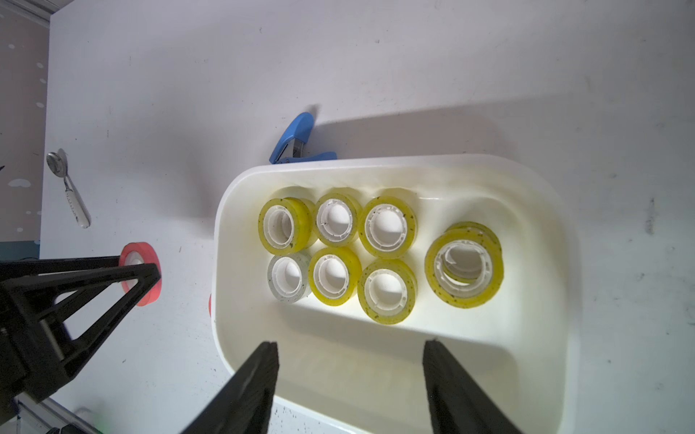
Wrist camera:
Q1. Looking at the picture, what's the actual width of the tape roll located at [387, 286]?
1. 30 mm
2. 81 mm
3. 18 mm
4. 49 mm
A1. 4

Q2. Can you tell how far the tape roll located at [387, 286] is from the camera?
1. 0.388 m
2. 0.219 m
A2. 2

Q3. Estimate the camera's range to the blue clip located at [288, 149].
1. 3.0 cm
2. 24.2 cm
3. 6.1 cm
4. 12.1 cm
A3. 2

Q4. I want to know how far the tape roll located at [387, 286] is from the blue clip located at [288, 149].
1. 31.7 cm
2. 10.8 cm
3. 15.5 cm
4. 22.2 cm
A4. 3

